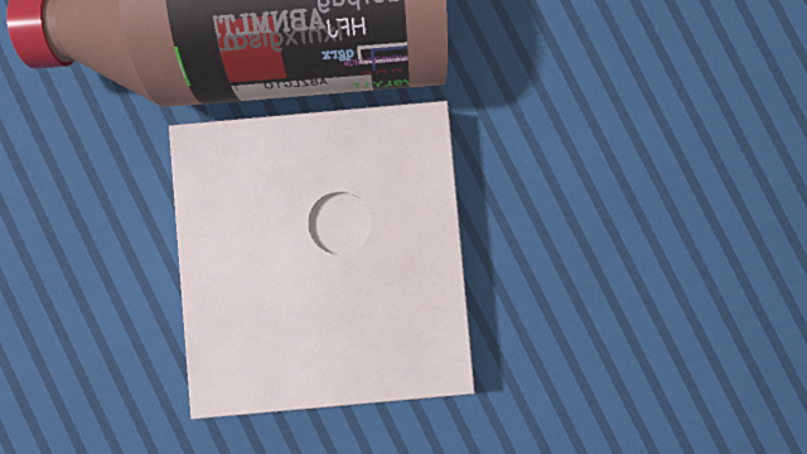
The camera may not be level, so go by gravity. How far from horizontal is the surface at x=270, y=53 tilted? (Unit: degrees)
Approximately 45°.
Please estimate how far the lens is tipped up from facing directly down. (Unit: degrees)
Approximately 2°.
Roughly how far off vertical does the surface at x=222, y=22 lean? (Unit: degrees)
Approximately 66°.
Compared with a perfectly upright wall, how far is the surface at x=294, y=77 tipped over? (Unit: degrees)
Approximately 23°.
